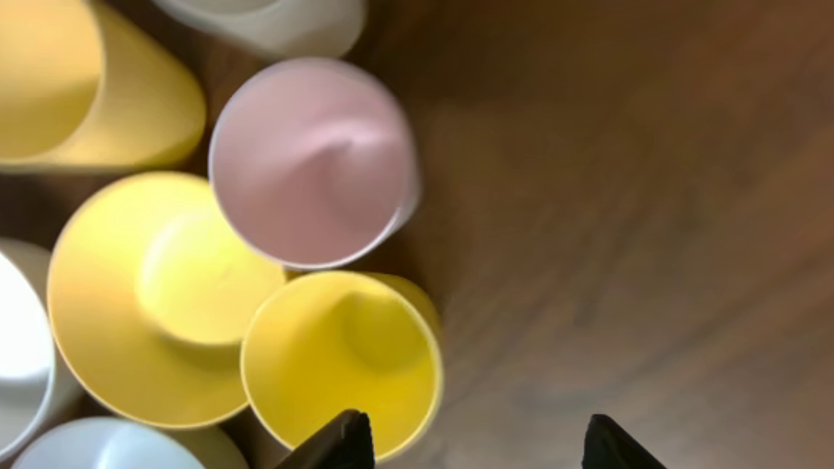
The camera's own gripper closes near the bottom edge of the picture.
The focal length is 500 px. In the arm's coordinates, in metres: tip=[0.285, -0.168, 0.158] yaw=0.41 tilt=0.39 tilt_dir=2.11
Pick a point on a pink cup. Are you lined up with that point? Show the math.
Pink cup: pixel (311, 154)
Spot straight below the gripper: (489, 322)
Offset right in the picture ≈ -0.088 m
Offset up in the picture ≈ 0.086 m
Picture right, in the arm's axes = (cos(yaw), sin(yaw)) = (cos(0.41), sin(0.41)) = (0.917, 0.399)
Picture up, in the arm's axes = (-sin(yaw), cos(yaw)) = (-0.399, 0.917)
Move = offset right × picture right + offset up × picture up = -0.088 × (0.917, 0.399) + 0.086 × (-0.399, 0.917) = (-0.115, 0.044) m
New position = tip + move = (0.285, -0.168) + (-0.115, 0.044) = (0.170, -0.124) m
Distance to move = √((-0.115)² + 0.044²) = 0.123 m
Lined up (within 0.02 m)? 0.123 ≥ 0.02, so no
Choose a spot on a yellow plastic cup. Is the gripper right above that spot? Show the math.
Yellow plastic cup: pixel (90, 114)
Spot straight below the gripper: (489, 322)
Offset right in the picture ≈ -0.150 m
Offset up in the picture ≈ 0.089 m
Picture right, in the arm's axes = (cos(yaw), sin(yaw)) = (cos(0.41), sin(0.41)) = (0.917, 0.399)
Picture up, in the arm's axes = (-sin(yaw), cos(yaw)) = (-0.399, 0.917)
Move = offset right × picture right + offset up × picture up = -0.150 × (0.917, 0.399) + 0.089 × (-0.399, 0.917) = (-0.173, 0.022) m
New position = tip + move = (0.285, -0.168) + (-0.173, 0.022) = (0.112, -0.146) m
Distance to move = √((-0.173)² + 0.022²) = 0.174 m
Lined up (within 0.02 m)? 0.174 ≥ 0.02, so no
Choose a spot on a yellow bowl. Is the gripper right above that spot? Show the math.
Yellow bowl: pixel (162, 283)
Spot straight below the gripper: (489, 322)
Offset right in the picture ≈ -0.184 m
Offset up in the picture ≈ 0.019 m
Picture right, in the arm's axes = (cos(yaw), sin(yaw)) = (cos(0.41), sin(0.41)) = (0.917, 0.399)
Picture up, in the arm's axes = (-sin(yaw), cos(yaw)) = (-0.399, 0.917)
Move = offset right × picture right + offset up × picture up = -0.184 × (0.917, 0.399) + 0.019 × (-0.399, 0.917) = (-0.176, -0.056) m
New position = tip + move = (0.285, -0.168) + (-0.176, -0.056) = (0.109, -0.224) m
Distance to move = √((-0.176)² + (-0.056)²) = 0.185 m
Lined up (within 0.02 m)? 0.185 ≥ 0.02, so no
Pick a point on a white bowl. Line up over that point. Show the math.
White bowl: pixel (20, 408)
Spot straight below the gripper: (489, 322)
Offset right in the picture ≈ -0.268 m
Offset up in the picture ≈ -0.054 m
Picture right, in the arm's axes = (cos(yaw), sin(yaw)) = (cos(0.41), sin(0.41)) = (0.917, 0.399)
Picture up, in the arm's axes = (-sin(yaw), cos(yaw)) = (-0.399, 0.917)
Move = offset right × picture right + offset up × picture up = -0.268 × (0.917, 0.399) + (-0.054) × (-0.399, 0.917) = (-0.224, -0.156) m
New position = tip + move = (0.285, -0.168) + (-0.224, -0.156) = (0.061, -0.324) m
Distance to move = √((-0.224)² + (-0.156)²) = 0.273 m
Lined up before moving (within 0.02 m)? 0.273 ≥ 0.02, so no
